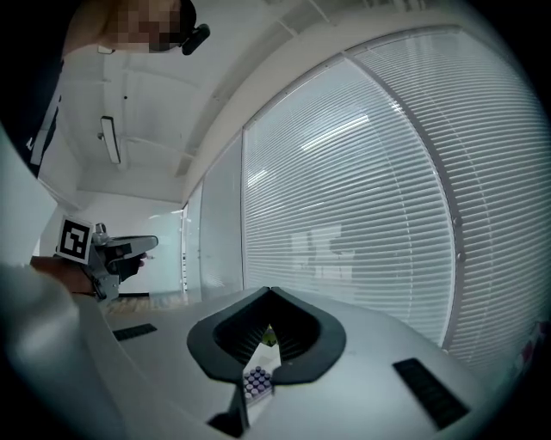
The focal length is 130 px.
* **depth at point (360, 121):** 0.42m
* **3D distance between point (217, 176) and point (233, 185):** 0.47m
* **camera-nearest of point (217, 176) and point (164, 276):** point (217, 176)
* **viewer distance to point (233, 185):** 1.06m
* **how much farther point (230, 139) is than point (249, 256):** 0.41m
* **distance from point (164, 276) to point (230, 139):** 2.99m
